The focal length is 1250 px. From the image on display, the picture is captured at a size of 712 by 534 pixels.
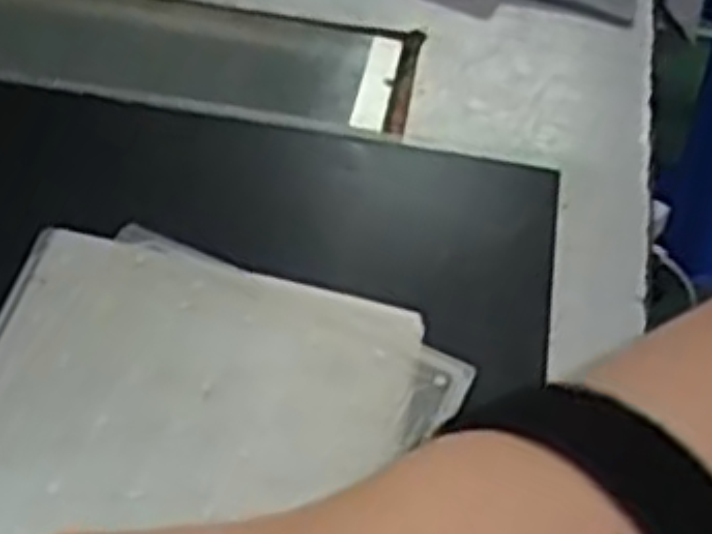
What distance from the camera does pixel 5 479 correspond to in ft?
1.043

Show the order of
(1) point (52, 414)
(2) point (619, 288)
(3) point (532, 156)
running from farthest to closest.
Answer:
1. (3) point (532, 156)
2. (2) point (619, 288)
3. (1) point (52, 414)

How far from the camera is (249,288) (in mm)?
361

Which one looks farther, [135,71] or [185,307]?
[135,71]

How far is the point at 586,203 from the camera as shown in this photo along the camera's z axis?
1.340 feet

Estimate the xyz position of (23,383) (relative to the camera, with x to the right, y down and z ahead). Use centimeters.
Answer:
(-9.0, 3.2, 33.5)

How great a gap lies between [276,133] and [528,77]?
9.5 centimetres

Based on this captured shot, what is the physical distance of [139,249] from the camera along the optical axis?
368 millimetres

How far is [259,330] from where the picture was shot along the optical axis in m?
0.353

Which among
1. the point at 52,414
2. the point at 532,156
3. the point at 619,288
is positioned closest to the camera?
the point at 52,414

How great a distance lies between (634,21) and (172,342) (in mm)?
227

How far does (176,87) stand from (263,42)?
0.045m

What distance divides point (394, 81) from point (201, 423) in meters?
0.167

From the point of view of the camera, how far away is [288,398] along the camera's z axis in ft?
1.120

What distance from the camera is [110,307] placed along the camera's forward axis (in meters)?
0.355

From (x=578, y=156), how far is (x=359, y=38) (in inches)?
3.62

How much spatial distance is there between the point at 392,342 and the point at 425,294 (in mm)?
55

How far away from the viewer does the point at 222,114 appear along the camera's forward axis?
1.363ft

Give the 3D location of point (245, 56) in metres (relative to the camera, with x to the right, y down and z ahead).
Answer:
(-0.039, -0.075, 0.442)

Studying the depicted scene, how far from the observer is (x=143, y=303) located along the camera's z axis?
35.5cm

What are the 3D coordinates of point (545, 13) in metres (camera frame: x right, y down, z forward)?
(0.070, -0.094, 0.472)

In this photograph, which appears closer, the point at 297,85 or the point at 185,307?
the point at 185,307

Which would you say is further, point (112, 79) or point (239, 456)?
point (112, 79)
